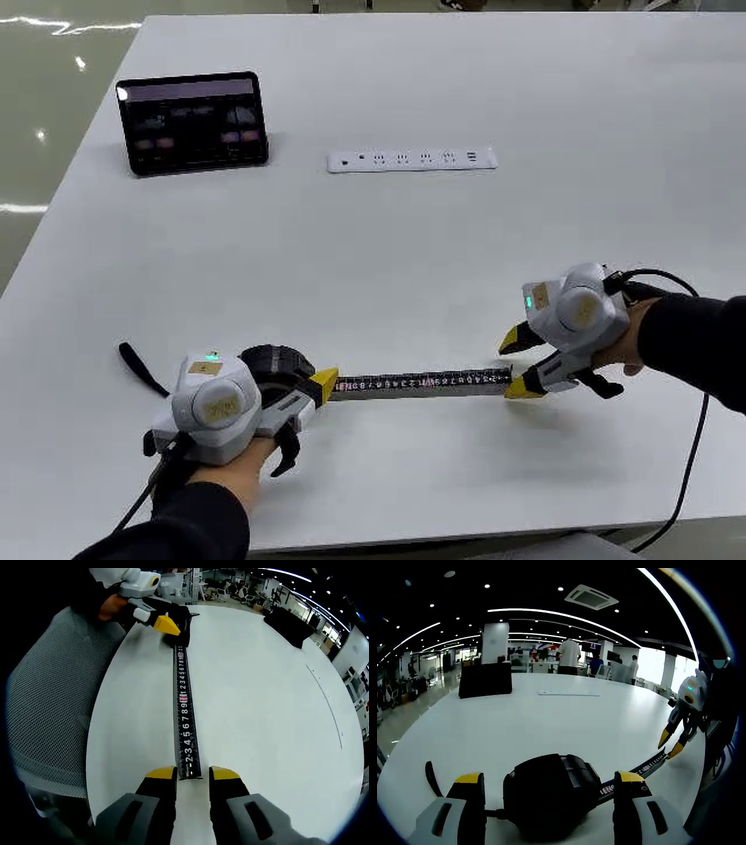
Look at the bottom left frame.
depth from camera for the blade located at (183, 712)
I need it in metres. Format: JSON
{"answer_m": 0.153}
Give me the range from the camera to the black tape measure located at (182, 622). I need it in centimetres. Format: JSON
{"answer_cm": 19.4}
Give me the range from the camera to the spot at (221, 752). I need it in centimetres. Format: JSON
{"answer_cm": 14.1}
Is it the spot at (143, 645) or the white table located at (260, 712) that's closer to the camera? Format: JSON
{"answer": "white table located at (260, 712)"}
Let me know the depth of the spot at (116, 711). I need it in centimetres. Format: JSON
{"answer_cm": 16.7}
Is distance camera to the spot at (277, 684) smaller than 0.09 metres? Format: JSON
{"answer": false}
